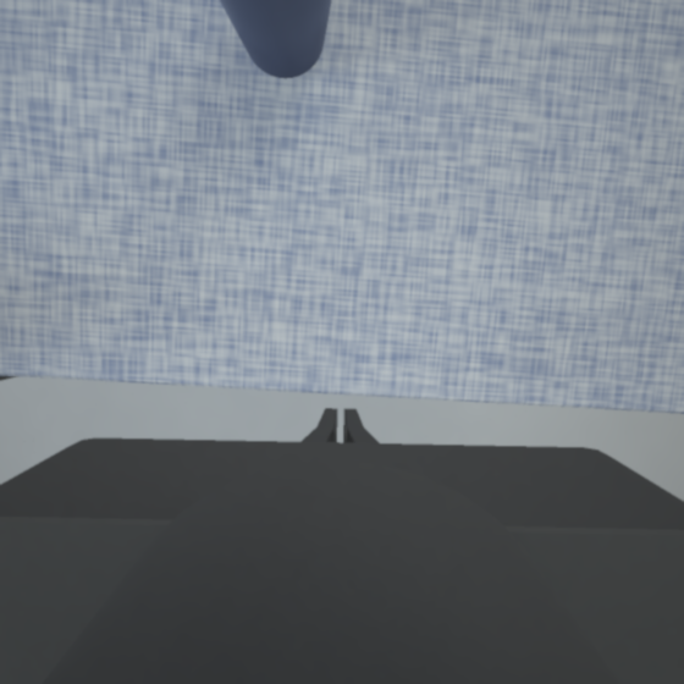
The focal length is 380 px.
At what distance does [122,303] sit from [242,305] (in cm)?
7.3

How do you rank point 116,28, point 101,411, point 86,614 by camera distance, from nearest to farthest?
point 86,614, point 116,28, point 101,411

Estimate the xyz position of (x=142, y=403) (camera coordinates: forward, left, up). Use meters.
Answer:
(0.979, 0.512, -0.158)

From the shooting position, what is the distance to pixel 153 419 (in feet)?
3.229

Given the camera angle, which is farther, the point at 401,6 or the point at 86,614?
the point at 401,6

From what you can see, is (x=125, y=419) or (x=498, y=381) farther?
(x=125, y=419)

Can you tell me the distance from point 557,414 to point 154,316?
1072 mm

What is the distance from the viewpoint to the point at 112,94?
222 millimetres

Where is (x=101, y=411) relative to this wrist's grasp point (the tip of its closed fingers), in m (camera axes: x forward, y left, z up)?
(0.812, 0.613, -0.141)

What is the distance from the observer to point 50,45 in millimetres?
218

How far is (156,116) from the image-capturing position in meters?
0.224

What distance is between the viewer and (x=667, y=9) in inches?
9.01

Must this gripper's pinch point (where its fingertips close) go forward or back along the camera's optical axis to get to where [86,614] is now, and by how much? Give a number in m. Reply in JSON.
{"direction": "back", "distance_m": 0.107}

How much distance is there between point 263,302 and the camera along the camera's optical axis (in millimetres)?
238

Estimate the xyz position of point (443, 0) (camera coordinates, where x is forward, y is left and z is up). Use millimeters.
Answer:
(224, -60, 200)

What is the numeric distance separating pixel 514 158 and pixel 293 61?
0.141 m

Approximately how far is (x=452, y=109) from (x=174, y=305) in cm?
20.7

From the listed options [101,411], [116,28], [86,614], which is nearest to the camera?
[86,614]

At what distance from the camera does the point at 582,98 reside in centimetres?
23.2

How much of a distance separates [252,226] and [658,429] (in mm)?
1261

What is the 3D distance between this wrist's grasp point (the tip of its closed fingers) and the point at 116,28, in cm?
25.5

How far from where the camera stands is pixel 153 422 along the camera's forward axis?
0.985 m

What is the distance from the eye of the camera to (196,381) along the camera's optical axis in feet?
0.792

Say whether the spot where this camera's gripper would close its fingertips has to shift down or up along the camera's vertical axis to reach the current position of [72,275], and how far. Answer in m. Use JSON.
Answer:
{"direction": "up", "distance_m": 0.076}

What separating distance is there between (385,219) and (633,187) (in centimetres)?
15.7

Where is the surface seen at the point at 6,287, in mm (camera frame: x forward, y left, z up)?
(231, 203, 33)
